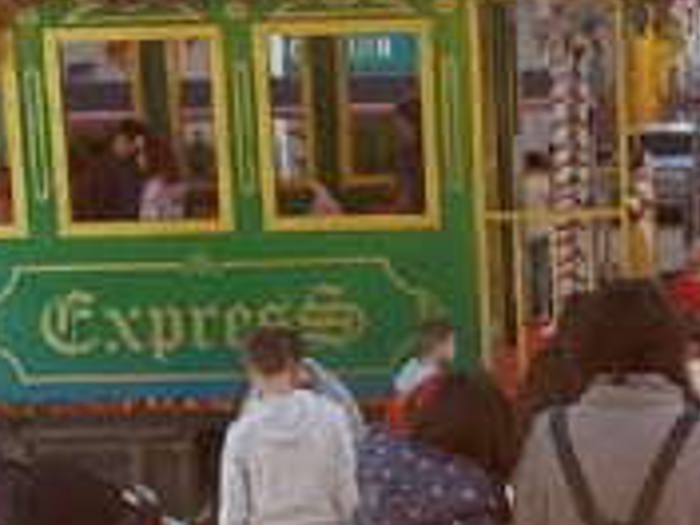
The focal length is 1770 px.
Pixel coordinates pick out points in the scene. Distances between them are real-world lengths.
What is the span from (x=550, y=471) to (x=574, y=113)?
19.8ft

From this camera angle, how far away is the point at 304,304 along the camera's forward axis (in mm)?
9492

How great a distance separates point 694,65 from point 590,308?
56.6 ft

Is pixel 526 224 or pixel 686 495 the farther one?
pixel 526 224

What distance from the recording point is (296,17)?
9313 mm

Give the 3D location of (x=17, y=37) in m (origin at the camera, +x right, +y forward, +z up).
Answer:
(-1.75, 9.58, 1.19)

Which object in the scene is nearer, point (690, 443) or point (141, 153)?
point (690, 443)

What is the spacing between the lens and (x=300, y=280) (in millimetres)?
9484

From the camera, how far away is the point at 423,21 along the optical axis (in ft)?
30.0

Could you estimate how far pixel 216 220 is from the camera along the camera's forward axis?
9584mm

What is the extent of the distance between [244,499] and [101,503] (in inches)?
43.9

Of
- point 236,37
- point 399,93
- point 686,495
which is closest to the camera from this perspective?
point 686,495

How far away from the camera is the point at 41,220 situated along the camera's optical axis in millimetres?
9649

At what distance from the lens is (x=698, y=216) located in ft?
54.3

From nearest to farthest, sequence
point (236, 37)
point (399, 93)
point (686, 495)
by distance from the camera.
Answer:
1. point (686, 495)
2. point (236, 37)
3. point (399, 93)

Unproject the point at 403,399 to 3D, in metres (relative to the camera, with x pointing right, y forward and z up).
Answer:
(0.22, 6.99, -0.54)

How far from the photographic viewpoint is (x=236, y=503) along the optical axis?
6.11 m

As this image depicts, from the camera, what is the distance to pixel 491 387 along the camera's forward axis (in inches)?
156

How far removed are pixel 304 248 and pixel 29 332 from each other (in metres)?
1.56

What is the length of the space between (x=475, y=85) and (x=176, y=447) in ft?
8.33

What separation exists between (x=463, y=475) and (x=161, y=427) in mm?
5921

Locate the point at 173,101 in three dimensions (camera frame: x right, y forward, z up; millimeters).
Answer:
(-1150, 11771, 1060)
